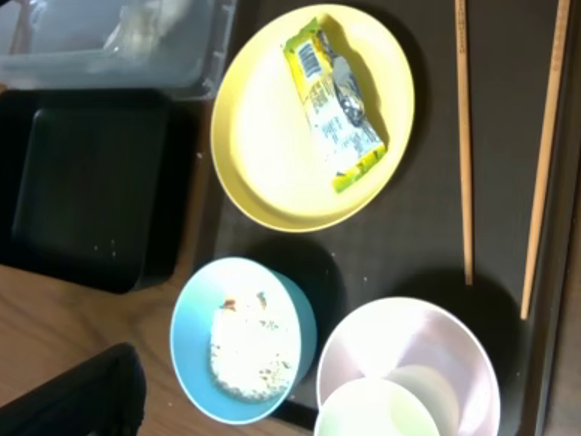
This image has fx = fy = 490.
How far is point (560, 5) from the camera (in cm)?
33.1
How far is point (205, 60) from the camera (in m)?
0.454
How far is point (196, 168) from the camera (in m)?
0.451
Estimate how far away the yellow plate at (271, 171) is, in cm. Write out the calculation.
Physical span ≈ 18.4 cm
Edge pixels: (276, 227), (349, 7)
Span in the image = √((349 − 276)² + (227 − 7)²) = 232 px
Depth = focal length × physical span ÷ span in the image = 490 × 18.4 ÷ 232 = 38.9 cm
